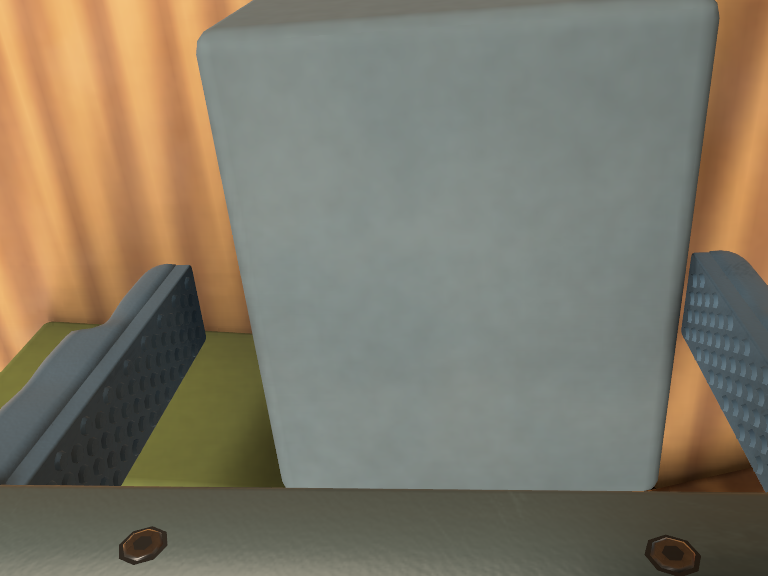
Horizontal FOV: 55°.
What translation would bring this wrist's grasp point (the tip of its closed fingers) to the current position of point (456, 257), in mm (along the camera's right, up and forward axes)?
(3, 8, -21)

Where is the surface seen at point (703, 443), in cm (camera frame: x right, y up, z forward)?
(11.1, -5.4, 25.5)

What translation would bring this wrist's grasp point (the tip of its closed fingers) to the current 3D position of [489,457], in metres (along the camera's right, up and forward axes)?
(0.013, -0.037, 0.004)

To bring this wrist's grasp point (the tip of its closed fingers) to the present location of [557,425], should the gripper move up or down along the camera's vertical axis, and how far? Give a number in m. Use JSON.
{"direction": "down", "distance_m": 0.028}

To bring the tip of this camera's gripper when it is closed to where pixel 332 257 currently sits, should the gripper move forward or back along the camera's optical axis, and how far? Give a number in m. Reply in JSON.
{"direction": "back", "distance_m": 0.018}

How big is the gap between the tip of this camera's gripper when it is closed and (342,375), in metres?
0.03

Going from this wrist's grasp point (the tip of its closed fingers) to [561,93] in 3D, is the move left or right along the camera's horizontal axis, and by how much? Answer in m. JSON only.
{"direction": "right", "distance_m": 0.019}

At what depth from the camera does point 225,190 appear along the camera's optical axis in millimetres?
141

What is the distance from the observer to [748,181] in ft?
0.68

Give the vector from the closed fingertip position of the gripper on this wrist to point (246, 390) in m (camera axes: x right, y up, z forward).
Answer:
(-0.052, -0.028, 0.053)

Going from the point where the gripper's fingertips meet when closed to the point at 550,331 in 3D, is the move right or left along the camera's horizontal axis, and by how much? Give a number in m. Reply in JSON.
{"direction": "right", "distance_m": 0.023}

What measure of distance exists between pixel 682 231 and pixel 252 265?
8.3 cm

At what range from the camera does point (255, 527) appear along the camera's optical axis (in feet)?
0.24

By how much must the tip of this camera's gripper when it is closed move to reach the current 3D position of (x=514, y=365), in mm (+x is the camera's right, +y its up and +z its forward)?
(16, -14, -9)

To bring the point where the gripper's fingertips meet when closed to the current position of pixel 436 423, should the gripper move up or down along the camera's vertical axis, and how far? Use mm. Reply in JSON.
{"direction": "down", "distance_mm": 28}

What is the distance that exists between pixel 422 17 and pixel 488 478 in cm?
10.3

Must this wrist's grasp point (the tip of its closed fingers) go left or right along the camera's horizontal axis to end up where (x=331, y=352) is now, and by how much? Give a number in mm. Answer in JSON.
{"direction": "left", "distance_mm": 22}

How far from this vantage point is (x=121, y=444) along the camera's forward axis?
0.425 ft

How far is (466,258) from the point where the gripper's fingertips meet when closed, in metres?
0.02

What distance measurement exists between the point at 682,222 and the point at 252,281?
8.4 centimetres
